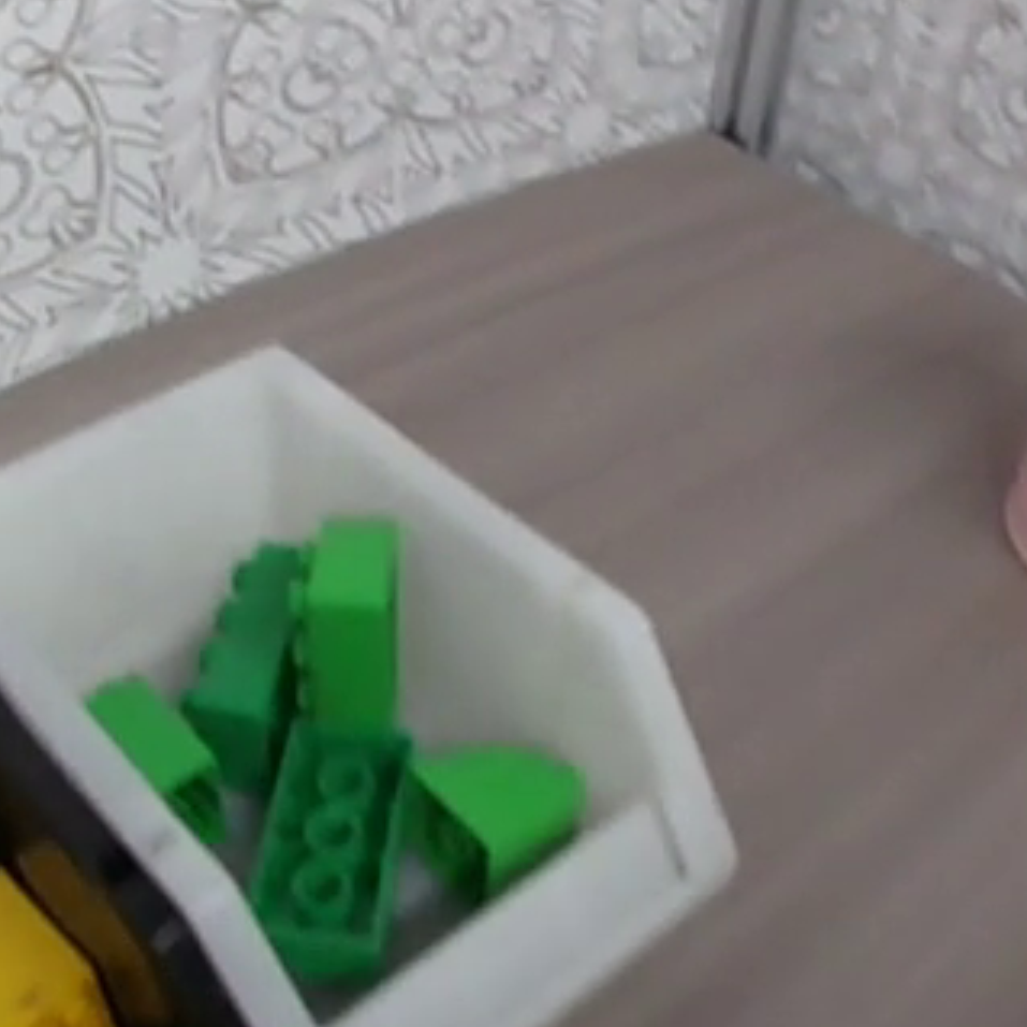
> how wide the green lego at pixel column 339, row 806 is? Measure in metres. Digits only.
0.033
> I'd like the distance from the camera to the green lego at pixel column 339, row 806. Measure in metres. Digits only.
0.314
